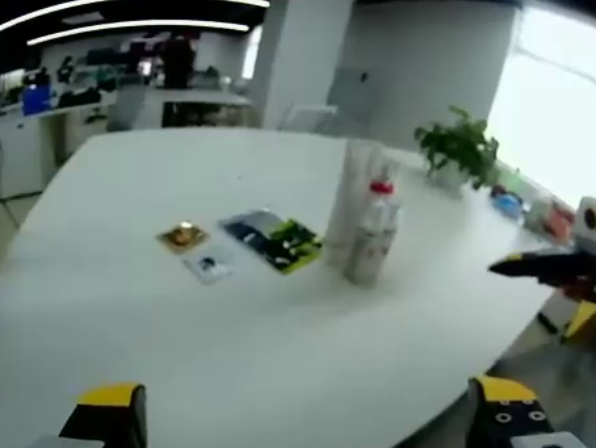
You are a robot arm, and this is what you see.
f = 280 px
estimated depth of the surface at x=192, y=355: 23.9 centimeters
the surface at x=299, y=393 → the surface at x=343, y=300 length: 14.9 centimeters
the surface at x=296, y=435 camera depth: 18.7 centimeters
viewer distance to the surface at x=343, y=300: 35.0 centimeters
